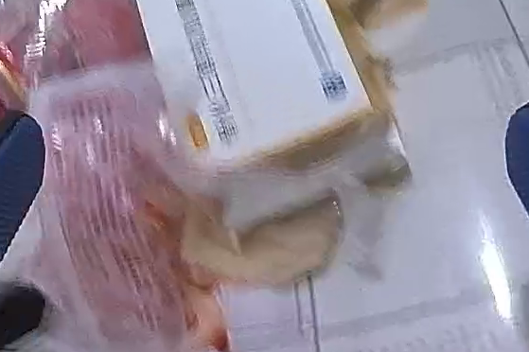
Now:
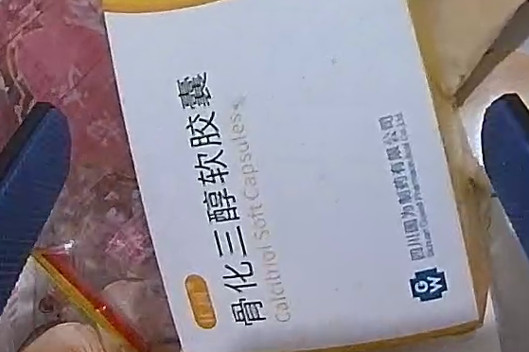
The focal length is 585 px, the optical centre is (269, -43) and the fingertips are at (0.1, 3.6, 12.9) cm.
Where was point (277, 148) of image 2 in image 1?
[233, 20]
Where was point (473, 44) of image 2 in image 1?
out of view
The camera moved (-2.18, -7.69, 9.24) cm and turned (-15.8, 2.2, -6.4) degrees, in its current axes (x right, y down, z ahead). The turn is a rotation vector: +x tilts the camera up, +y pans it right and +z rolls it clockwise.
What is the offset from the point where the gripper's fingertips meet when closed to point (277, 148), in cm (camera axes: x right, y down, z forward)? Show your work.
Match in image 1: (233, 20)
Lens distortion: small
Without the rotation = (233, 20) rotated by (15.8, -2.2, 6.4) degrees = (212, -148)
Disparity in y = -148 - 148 = -296 px
Pixels from centre = -148 - (-43) = -105 px
Depth = (focal length * move down - pixels from centre * move ahead) / disparity = (585 * (-7.69) - (-105) * 9.24) / (-296) = (-4498.65 - (-970.2)) / (-296) = -3528.45 / (-296) = 11.9 cm
Right of the camera = (x - centre x) * depth / focal length = (277 - 269) * 11.9 / 585 = 0.2 cm
Down from the camera = (y - centre y) * depth / focal length = (148 - (-43)) * 11.9 / 585 = 3.9 cm
Offset = (right, down, depth) - fingertips = (0.2, 3.9, 11.9) - (0.1, 3.6, 12.9) = (0.1, 0.3, -1.0) cm
Would closing now pinch that exact spot? yes
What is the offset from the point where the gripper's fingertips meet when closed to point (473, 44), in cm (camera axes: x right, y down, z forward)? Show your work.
Match in image 1: out of view, so can't triangulate
Depth ≈ 14.5 cm
Right of the camera ≈ 5.3 cm
Down from the camera ≈ 2.3 cm
Offset = (right, down, depth) - fingertips = (5.3, 2.3, 14.5) - (0.1, 3.6, 12.9) = (5.2, -1.3, 1.6) cm
Would closing now pinch that exact spot? no
